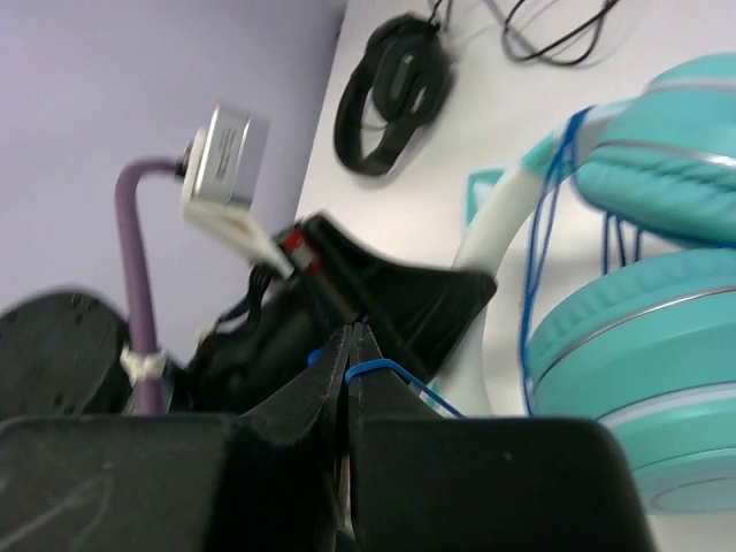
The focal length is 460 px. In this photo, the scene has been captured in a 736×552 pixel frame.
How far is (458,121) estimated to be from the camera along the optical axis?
444 millimetres

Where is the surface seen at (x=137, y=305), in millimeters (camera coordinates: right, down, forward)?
(-73, 8, 142)

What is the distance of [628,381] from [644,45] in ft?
0.935

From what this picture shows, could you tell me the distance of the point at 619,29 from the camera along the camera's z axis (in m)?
0.326

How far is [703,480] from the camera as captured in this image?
125 millimetres

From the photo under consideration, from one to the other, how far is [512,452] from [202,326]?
2.306 feet

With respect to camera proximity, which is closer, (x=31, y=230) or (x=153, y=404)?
(x=153, y=404)

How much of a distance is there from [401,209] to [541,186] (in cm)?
25.2

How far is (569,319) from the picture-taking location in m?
0.147

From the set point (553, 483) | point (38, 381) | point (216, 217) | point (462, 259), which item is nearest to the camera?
point (553, 483)

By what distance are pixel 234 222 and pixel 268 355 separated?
6.0 cm

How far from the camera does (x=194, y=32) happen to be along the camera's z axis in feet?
2.200

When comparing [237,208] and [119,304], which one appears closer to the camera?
[237,208]

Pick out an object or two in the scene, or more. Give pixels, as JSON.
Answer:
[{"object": "thin blue cable", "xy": [382, 362]}]

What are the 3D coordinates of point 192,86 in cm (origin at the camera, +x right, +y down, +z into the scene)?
(-26.4, -28.6, 67.0)

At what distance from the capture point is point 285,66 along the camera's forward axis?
753 millimetres

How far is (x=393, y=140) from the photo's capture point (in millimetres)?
466

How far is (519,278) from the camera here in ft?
1.129
